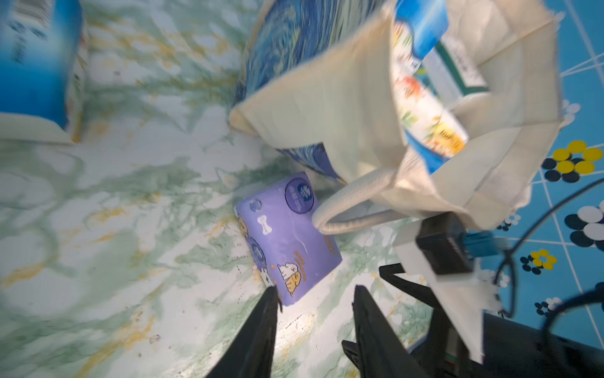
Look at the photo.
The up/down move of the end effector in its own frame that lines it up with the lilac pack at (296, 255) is 4 in down.
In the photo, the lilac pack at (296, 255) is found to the left of the gripper.
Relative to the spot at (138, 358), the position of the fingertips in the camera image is higher.
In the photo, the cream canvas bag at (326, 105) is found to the right of the gripper.
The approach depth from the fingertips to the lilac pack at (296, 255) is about 5 in.
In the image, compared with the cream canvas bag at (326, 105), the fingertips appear lower.
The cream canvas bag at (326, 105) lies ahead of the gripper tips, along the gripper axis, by 4 in.
